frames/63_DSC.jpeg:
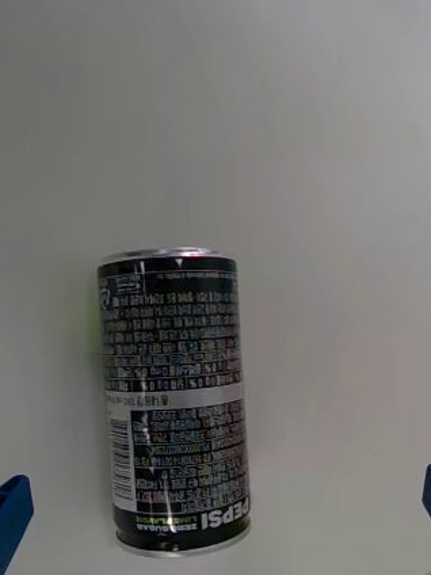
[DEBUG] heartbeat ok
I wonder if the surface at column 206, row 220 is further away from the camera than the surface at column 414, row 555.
no
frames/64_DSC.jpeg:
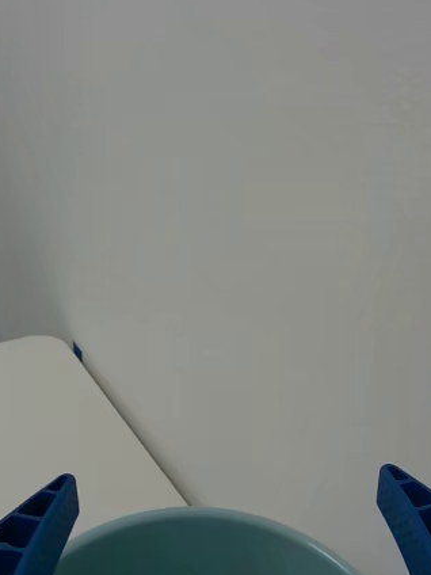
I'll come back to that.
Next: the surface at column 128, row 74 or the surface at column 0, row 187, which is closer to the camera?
the surface at column 128, row 74
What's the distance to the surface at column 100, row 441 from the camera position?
21.5 inches
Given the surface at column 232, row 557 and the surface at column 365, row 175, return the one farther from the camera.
the surface at column 365, row 175
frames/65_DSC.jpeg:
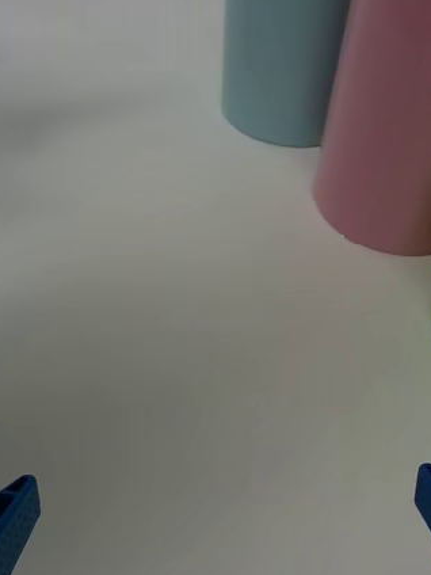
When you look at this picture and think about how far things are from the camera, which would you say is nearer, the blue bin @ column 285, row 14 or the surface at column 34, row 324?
the surface at column 34, row 324
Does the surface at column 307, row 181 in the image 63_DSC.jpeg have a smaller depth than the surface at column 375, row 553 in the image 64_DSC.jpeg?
yes
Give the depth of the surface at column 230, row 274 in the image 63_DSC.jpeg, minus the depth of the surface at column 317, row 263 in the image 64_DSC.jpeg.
-5.1 inches
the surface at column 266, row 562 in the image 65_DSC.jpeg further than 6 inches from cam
yes
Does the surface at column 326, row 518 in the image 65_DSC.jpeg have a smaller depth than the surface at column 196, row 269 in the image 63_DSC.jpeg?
no
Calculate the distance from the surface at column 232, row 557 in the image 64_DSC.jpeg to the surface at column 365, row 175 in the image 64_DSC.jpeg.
8.1 inches
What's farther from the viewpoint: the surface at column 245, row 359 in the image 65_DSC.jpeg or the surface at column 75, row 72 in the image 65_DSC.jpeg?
the surface at column 75, row 72 in the image 65_DSC.jpeg
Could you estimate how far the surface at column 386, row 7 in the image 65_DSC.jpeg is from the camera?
13.9 inches
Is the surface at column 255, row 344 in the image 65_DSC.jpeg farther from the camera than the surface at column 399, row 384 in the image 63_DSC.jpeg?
yes
